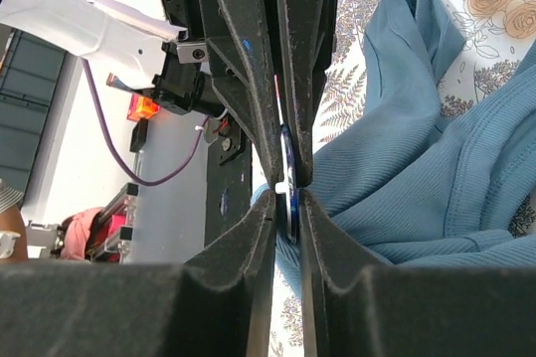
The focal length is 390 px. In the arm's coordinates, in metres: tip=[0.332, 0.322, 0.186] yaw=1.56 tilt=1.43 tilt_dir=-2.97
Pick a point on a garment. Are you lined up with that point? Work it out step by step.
Garment: at (425, 187)
Where the gripper would land if it went straight down: (426, 234)
Error right in the image ≈ 0.002 m
Error up in the image ≈ 0.026 m
Image right, in the arm's axes = (cos(yaw), sin(yaw)) = (cos(1.56), sin(1.56)) = (0.011, 1.000)
Image up, in the arm's axes = (-sin(yaw), cos(yaw)) = (-1.000, 0.011)
Move = error right × image right + error up × image up = 0.002 × (0.011, 1.000) + 0.026 × (-1.000, 0.011) = (-0.026, 0.002) m
New position = tip + move = (0.332, 0.322) + (-0.026, 0.002) = (0.306, 0.324) m
Distance to move = √((-0.026)² + 0.002²) = 0.026 m
Lined up (within 0.02 m)? 0.026 ≥ 0.02, so no
